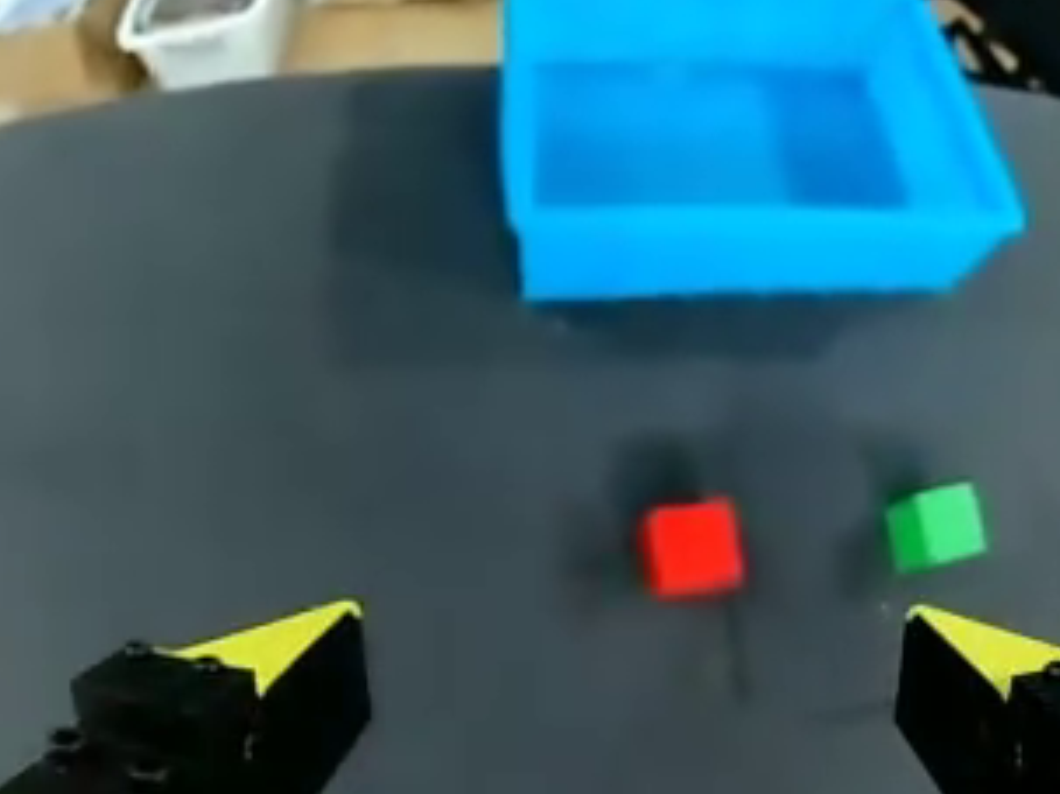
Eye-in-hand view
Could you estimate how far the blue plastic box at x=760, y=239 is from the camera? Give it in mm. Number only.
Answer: 297
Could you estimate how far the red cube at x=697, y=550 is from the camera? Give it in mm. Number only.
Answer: 263
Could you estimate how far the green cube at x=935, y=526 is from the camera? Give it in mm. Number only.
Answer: 280
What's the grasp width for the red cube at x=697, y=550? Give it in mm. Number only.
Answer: 36
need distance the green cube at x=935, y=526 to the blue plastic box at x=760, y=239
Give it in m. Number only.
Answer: 0.139
